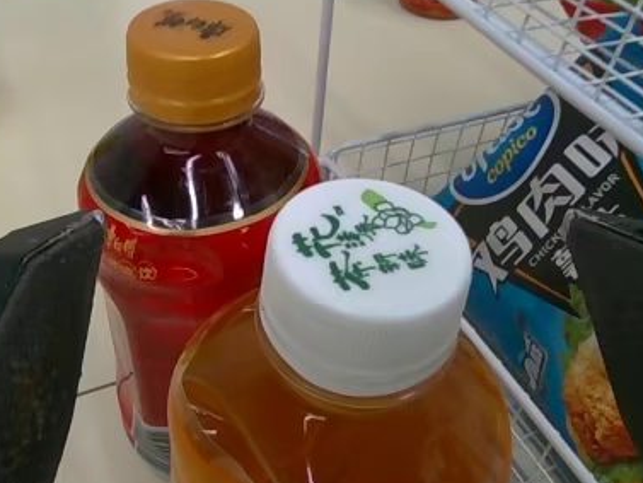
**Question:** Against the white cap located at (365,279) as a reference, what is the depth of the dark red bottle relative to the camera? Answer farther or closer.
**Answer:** farther

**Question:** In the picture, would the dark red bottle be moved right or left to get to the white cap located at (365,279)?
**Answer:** right

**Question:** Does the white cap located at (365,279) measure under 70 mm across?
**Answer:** yes

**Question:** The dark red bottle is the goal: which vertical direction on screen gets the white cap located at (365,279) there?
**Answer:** up

